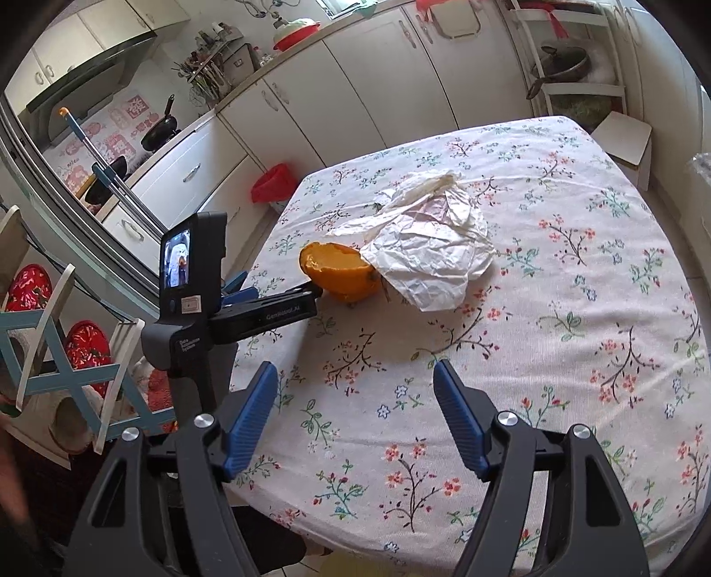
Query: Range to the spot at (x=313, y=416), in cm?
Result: 19.7
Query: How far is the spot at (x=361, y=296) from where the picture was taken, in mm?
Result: 230
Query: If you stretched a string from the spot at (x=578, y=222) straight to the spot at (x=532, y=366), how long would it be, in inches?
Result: 5.5
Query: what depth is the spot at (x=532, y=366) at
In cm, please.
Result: 14.1
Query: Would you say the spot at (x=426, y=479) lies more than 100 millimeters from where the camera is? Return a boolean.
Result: True
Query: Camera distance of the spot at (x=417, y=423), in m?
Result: 0.158
